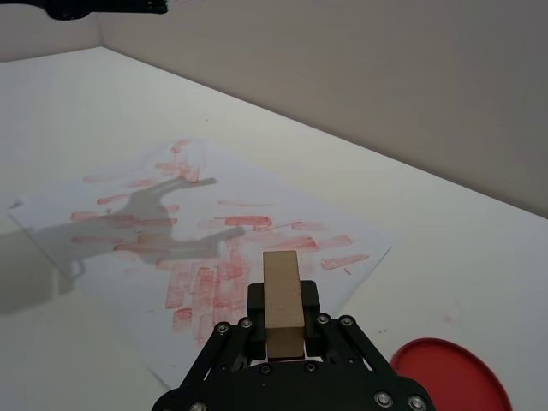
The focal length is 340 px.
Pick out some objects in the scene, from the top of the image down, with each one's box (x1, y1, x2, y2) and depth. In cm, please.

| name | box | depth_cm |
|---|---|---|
| white paper sheet | [11, 140, 391, 387] | 27.8 |
| red plate | [391, 338, 512, 411] | 19.2 |

